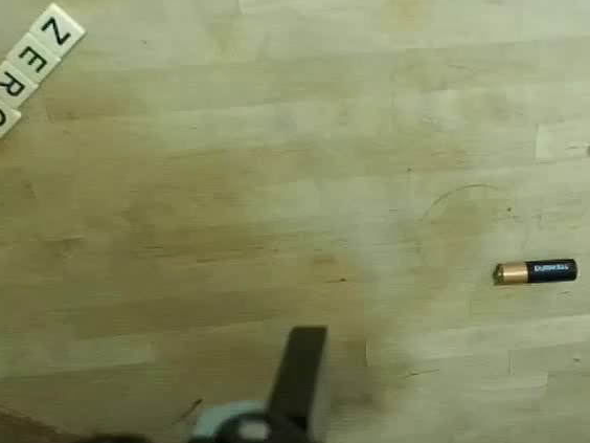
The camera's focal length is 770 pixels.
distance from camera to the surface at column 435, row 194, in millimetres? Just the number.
445

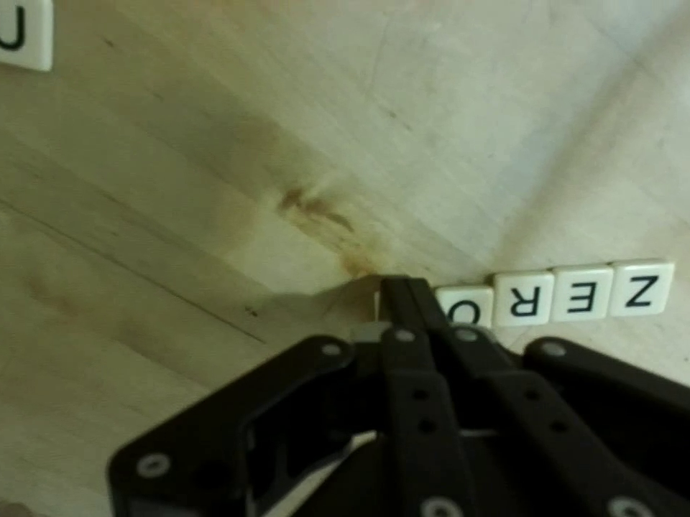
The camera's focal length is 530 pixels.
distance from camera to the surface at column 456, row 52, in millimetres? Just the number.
146

